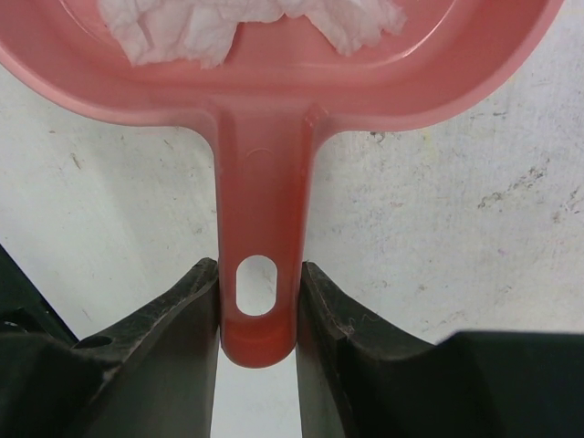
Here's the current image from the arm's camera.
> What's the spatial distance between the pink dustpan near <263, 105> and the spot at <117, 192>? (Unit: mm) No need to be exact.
approx. 94 mm
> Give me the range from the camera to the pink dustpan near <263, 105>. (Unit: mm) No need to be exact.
approx. 99 mm
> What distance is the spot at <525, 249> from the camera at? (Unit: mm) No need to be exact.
approx. 202 mm
